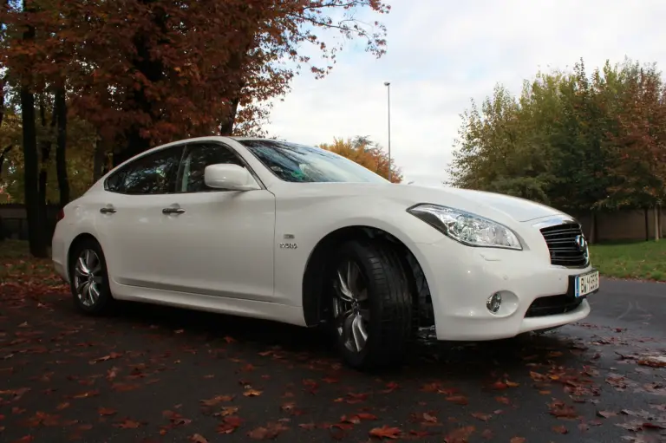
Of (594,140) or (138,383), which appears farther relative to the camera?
(594,140)

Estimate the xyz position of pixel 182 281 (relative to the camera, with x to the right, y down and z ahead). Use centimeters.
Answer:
(-125, 50, 511)

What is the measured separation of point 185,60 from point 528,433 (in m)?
9.20

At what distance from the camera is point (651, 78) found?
106 feet

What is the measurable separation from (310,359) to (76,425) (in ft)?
5.65

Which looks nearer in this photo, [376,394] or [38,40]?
[376,394]

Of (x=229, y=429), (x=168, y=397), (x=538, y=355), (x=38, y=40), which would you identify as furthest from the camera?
(x=38, y=40)

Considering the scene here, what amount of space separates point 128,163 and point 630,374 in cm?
481

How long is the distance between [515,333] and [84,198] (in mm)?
4689

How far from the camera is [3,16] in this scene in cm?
1191

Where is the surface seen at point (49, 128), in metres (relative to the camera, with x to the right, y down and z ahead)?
(-11.31, -3.71, 24.59)

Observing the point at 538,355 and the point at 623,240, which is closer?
the point at 538,355

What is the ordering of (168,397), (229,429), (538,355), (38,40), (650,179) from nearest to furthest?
(229,429)
(168,397)
(538,355)
(38,40)
(650,179)

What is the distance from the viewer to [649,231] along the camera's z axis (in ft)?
109

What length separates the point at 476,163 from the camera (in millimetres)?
40469

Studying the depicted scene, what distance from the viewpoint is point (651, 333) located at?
5449 millimetres

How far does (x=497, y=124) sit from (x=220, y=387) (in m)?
38.8

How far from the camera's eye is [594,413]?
3170 millimetres

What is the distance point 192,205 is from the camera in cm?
507

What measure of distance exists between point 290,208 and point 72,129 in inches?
870

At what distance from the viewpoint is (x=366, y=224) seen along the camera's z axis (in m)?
3.90

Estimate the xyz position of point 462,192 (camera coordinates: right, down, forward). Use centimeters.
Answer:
(88, -20, 416)

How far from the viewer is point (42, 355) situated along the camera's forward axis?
4613mm
